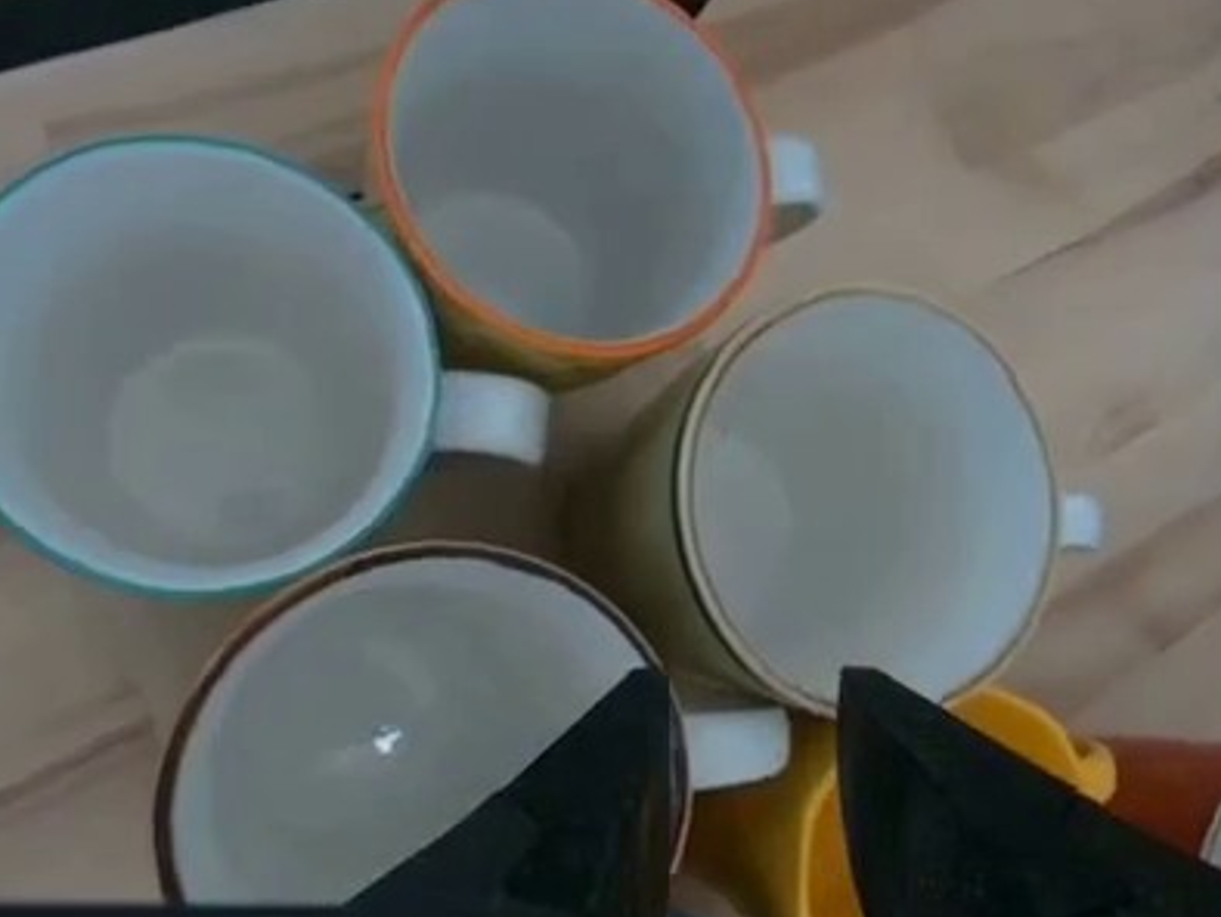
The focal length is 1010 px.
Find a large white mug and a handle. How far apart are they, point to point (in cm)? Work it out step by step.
Large white mug: at (410, 673), depth ≈ 20.1 cm
Handle: at (494, 413), depth ≈ 20.9 cm
Gap across the image ≈ 5.5 cm
Depth gap = 20.9 − 20.1 = 0.8 cm
Straight-line distance = √(gap across the image² + depth gap²) = √(5.5² + 0.8²) = 5.6 cm
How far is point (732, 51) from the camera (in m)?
0.39
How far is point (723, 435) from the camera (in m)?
0.21
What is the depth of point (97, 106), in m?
0.31
